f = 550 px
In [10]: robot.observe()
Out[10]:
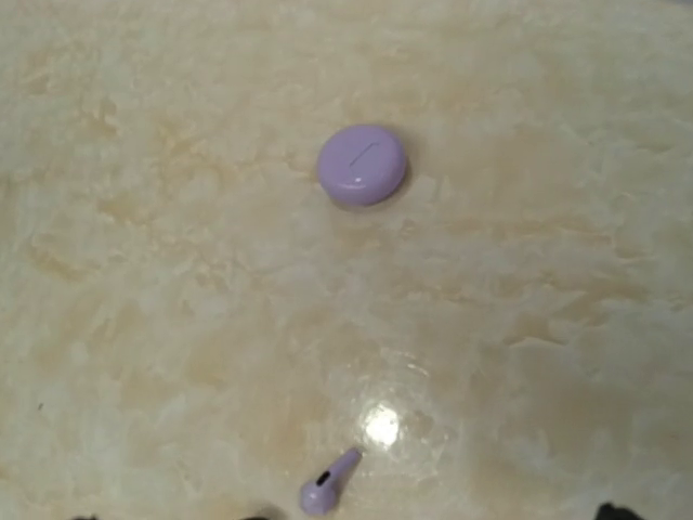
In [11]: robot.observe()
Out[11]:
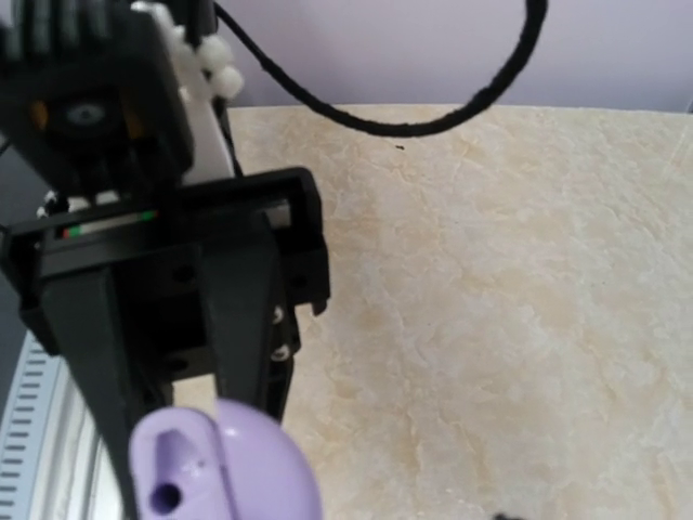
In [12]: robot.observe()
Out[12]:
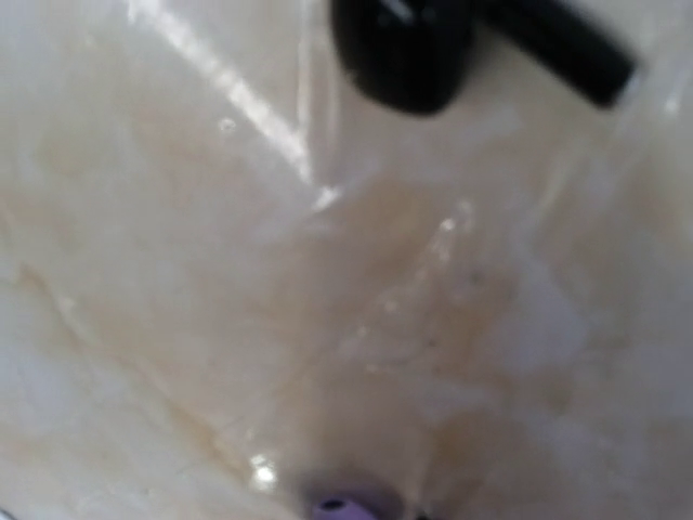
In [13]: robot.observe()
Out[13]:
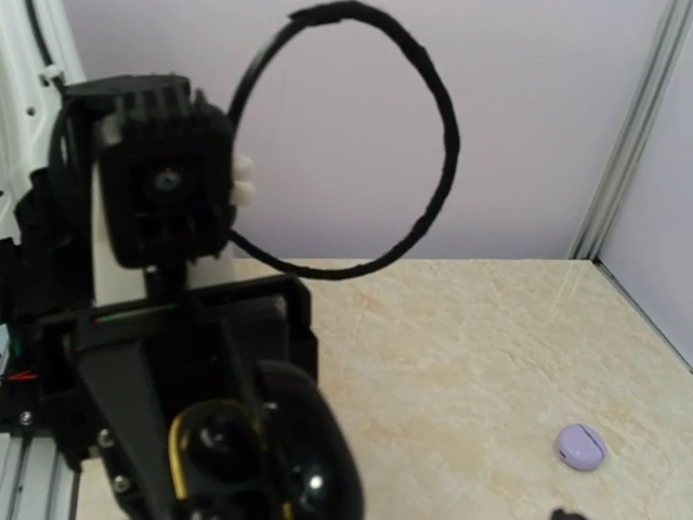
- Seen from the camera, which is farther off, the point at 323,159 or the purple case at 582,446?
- The point at 323,159
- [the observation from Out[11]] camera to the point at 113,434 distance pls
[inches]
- 4.9 in
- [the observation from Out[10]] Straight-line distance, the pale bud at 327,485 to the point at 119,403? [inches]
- 5.0 in
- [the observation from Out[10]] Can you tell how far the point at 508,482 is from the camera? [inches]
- 8.5 in
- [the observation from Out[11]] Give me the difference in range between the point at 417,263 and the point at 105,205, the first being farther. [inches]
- 13.7 in
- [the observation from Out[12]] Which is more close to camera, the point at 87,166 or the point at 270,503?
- The point at 87,166
